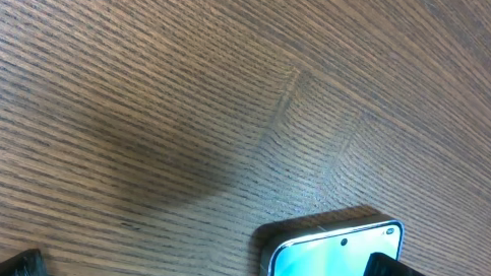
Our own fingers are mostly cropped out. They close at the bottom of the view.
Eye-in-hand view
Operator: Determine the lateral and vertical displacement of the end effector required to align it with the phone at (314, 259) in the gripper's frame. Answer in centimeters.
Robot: 4.2 to the right; 2.4 down
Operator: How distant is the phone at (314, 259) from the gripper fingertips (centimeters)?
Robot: 5.6
